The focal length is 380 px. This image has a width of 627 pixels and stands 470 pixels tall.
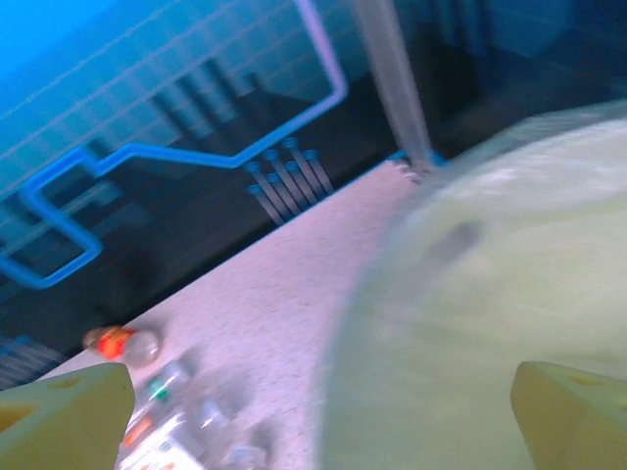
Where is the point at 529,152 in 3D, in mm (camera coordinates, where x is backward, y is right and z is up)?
(-178, 100, 41)

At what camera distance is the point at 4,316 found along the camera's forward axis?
64.0cm

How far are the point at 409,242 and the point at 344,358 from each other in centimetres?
6.6

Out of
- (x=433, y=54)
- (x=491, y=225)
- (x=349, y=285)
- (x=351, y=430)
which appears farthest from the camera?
(x=349, y=285)

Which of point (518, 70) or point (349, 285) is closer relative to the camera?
point (518, 70)

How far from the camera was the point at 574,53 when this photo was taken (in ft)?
0.926

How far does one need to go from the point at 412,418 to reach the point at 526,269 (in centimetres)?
10.7

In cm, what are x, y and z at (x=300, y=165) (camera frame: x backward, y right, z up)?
(-65.7, -2.5, 12.5)

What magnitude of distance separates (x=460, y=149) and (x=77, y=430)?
580 mm

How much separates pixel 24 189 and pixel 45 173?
39mm

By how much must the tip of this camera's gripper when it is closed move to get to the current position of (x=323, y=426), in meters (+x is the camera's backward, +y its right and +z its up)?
(-0.065, 0.002, -0.043)

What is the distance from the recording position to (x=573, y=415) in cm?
7.3

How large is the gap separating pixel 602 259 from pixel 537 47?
7.83 inches

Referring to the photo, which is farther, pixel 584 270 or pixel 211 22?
pixel 211 22

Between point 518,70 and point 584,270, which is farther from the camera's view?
point 518,70

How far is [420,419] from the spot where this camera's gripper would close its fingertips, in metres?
0.138

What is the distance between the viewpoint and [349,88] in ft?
1.973

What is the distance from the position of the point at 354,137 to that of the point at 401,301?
498mm

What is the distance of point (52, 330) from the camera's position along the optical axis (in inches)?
27.11

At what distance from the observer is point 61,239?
593 mm

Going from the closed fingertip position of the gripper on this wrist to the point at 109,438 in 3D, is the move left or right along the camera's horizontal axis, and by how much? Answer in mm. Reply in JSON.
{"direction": "left", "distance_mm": 47}

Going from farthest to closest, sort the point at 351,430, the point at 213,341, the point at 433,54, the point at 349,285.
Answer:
the point at 213,341
the point at 349,285
the point at 433,54
the point at 351,430

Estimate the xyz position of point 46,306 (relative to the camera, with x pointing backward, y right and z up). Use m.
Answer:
(-0.656, -0.464, -0.118)

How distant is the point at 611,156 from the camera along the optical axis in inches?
6.62

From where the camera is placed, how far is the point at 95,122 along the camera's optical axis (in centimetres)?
51.2

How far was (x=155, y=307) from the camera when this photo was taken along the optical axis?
0.710m

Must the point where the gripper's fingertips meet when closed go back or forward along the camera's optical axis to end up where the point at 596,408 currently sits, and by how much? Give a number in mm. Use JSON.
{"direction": "back", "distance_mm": 26}
